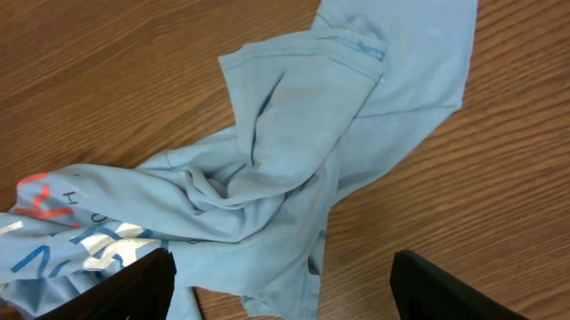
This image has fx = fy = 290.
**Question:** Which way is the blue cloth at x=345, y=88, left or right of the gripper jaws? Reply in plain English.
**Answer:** In the photo, the blue cloth at x=345, y=88 is found to the right of the gripper.

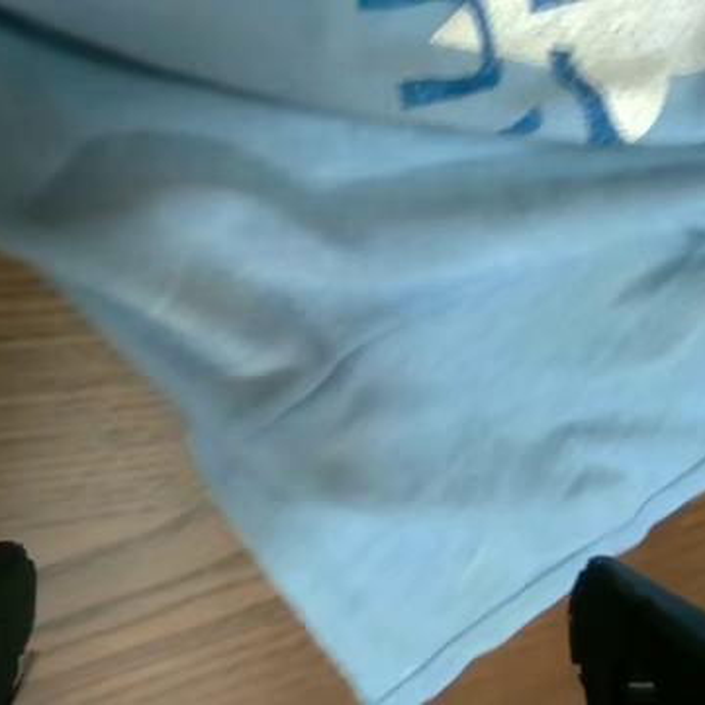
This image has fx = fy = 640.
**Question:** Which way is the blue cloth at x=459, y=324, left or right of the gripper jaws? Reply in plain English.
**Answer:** In the photo, the blue cloth at x=459, y=324 is found to the right of the gripper.

